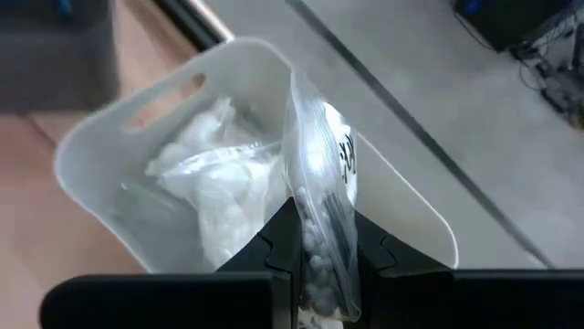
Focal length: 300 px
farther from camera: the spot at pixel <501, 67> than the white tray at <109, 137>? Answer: Yes.
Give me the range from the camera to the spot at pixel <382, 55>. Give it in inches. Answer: Approximately 65.1 inches.
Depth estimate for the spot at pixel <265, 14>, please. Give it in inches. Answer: Approximately 58.5 inches.
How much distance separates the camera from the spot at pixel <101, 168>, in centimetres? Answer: Approximately 16.0 centimetres.
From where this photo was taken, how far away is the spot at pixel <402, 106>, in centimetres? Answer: Approximately 155.2 centimetres.
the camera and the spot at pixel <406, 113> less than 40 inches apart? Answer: No.
